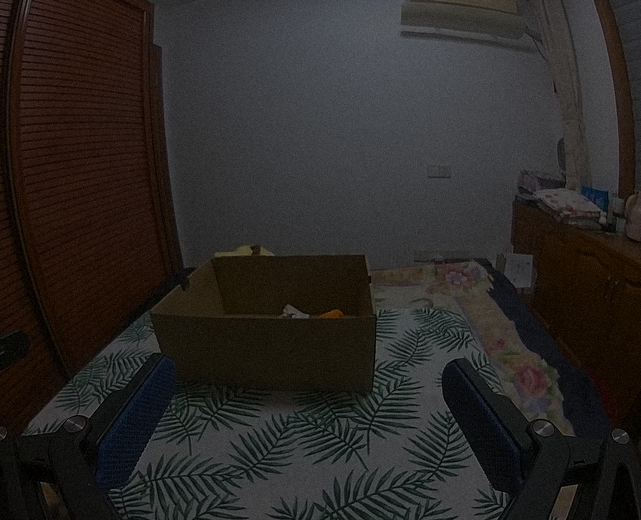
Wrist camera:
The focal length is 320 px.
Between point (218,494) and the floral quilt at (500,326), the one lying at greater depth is the floral quilt at (500,326).
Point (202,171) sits 2250 mm from the camera.
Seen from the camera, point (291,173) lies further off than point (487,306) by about 1060 mm.
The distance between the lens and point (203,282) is 577 mm.
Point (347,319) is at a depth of 377 mm.
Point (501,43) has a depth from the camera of 1674 mm.
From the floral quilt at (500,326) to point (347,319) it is 887 mm.
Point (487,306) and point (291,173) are 1582 mm apart.
